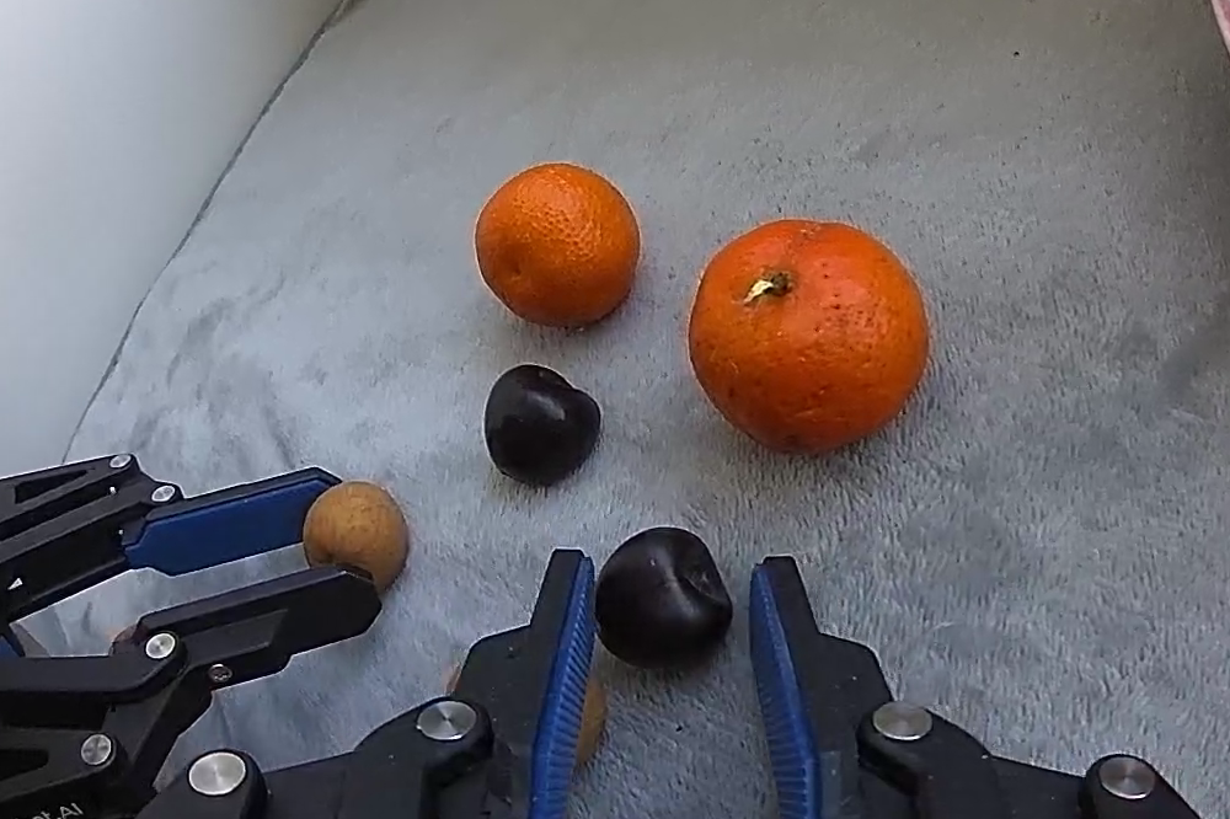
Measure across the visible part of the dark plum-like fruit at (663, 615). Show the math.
Physical span ≈ 2.3 cm
Opposite edges: (649, 529), (672, 666)
Apparent span = √((672 - 649)² + (666 - 529)²) = 139 px
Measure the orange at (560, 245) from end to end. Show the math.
Physical span ≈ 3.7 cm
Opposite edges: (500, 186), (619, 304)
Apparent span = √((619 - 500)² + (304 - 186)²) = 168 px
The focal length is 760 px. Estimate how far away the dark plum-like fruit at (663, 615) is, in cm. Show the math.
Distance = focal length · physical span / apparent span = 760 · 2.3 / 139 = 12.6 cm
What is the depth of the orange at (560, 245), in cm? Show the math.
Distance = focal length · physical span / apparent span = 760 · 3.7 / 168 = 16.7 cm
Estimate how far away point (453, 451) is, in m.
0.174
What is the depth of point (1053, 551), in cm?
10.5
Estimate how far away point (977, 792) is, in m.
0.064
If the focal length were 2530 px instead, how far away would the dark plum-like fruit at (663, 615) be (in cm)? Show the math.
Distance = focal length · physical span / apparent span = 2530 · 2.3 / 139 = 41.9 cm
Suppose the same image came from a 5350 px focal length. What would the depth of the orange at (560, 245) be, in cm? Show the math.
Distance = focal length · physical span / apparent span = 5350 · 3.7 / 168 = 117.8 cm
